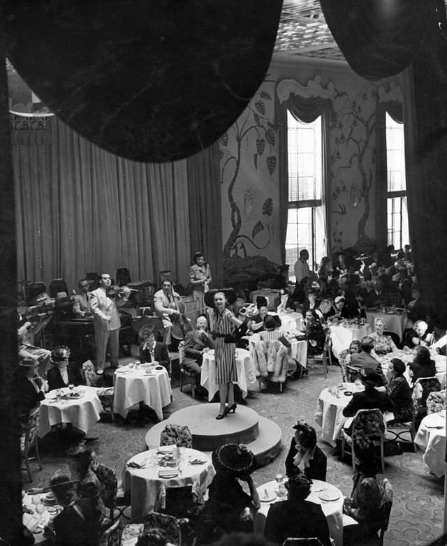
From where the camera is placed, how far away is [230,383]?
306 inches

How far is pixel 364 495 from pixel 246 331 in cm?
287

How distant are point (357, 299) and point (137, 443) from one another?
3.30 metres

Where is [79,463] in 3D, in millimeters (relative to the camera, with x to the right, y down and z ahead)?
(-1049, 1396, 5211)

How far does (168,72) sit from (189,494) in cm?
333

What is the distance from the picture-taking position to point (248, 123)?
6492 millimetres

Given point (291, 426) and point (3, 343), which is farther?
point (291, 426)

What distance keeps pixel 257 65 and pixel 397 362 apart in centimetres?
376

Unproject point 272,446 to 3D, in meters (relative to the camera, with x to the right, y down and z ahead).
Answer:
(0.51, 1.82, 7.47)

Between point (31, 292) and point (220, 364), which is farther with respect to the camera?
point (220, 364)

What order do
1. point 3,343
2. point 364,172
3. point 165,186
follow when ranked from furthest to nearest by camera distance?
point 364,172
point 165,186
point 3,343

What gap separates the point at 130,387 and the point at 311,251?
263 centimetres

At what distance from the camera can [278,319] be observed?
9.02m

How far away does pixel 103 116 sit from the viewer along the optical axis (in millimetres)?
4965

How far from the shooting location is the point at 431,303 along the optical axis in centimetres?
698

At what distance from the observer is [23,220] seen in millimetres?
4789

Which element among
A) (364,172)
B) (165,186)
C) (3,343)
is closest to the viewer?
(3,343)

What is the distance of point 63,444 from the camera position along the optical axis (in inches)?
255

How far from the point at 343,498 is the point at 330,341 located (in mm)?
4242

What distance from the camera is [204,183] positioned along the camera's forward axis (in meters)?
6.01

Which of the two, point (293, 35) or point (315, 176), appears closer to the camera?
point (293, 35)

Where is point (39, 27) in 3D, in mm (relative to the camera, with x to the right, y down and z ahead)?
(-1212, -1617, 4695)

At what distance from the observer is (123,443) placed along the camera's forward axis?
24.3 feet
